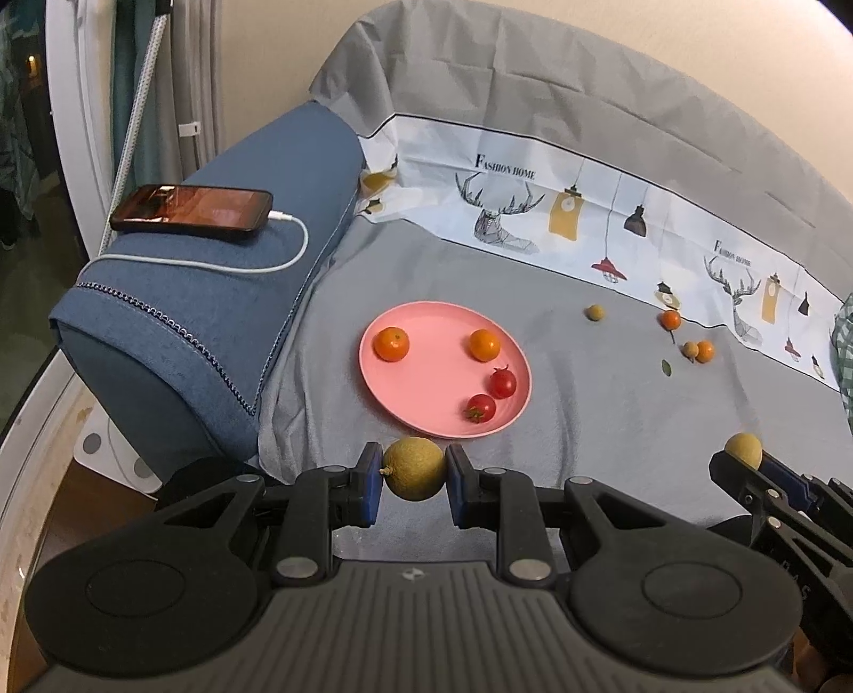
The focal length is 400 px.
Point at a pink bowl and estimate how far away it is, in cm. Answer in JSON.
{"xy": [427, 388], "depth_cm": 44.4}
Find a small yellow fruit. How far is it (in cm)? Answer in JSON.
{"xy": [741, 446], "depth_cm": 15.9}
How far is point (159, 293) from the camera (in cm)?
26.1
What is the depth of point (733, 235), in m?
0.700
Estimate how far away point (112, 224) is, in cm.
28.4
